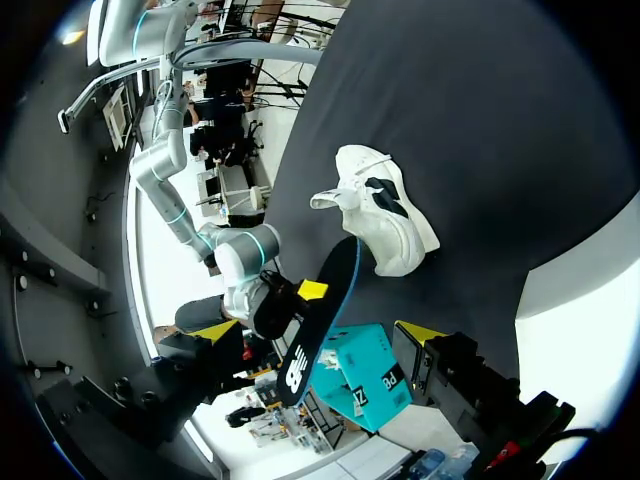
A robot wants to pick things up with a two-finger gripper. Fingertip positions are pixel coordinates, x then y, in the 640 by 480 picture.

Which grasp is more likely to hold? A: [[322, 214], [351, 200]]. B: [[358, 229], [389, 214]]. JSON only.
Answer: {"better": "A", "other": "slips"}

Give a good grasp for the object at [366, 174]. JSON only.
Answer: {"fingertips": [[327, 178], [338, 217]]}

